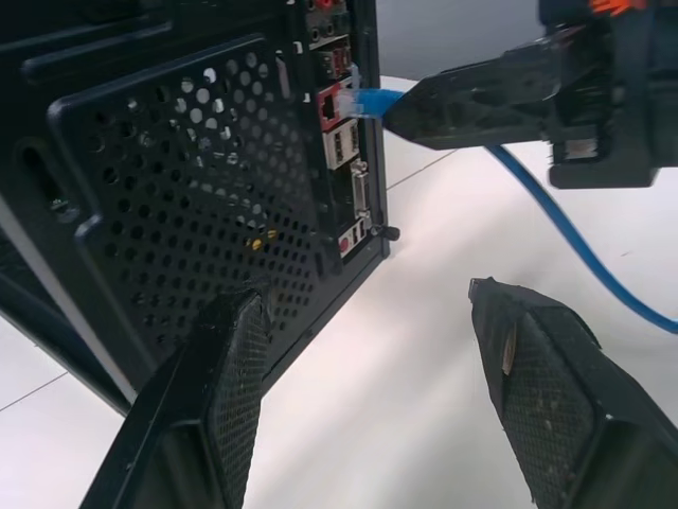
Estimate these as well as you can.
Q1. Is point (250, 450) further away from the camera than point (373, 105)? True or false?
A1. False.

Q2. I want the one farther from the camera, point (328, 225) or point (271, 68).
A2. Point (328, 225).

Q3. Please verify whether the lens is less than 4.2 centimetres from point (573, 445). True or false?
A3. False.

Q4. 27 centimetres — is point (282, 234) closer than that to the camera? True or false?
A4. True.

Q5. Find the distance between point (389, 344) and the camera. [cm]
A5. Approx. 25.3 centimetres.

